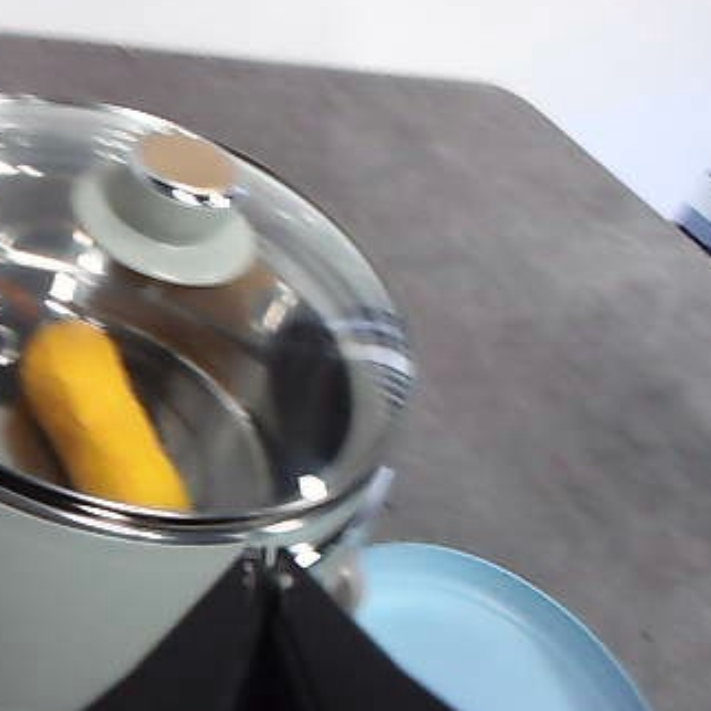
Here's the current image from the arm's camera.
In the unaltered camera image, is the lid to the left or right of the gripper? left
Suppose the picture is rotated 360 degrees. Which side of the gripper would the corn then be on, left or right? left
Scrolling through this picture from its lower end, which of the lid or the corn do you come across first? the corn
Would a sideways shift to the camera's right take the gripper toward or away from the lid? away from
